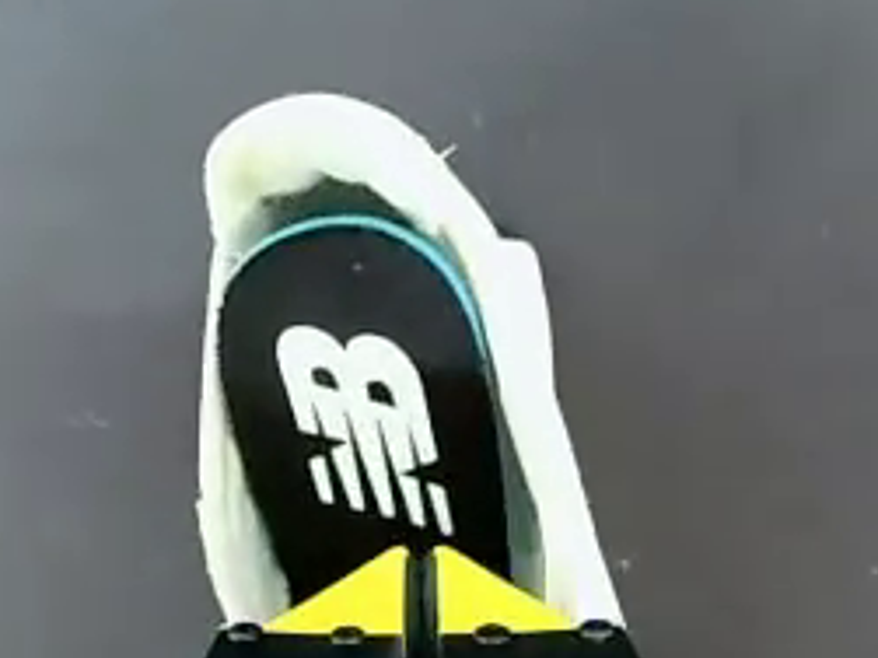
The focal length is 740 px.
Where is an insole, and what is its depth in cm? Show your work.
Position in the image: (355, 376)
Endpoints: (231, 418), (492, 387)
Apparent span = sqrt((492 - 231)**2 + (418 - 387)**2) = 263 px
Real span ~ 5.8 cm
Depth = focal length * real span / apparent span = 740 * 5.8 / 263 = 16.3 cm
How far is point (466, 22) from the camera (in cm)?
28.3
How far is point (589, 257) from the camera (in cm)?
24.7
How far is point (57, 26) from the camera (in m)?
0.311
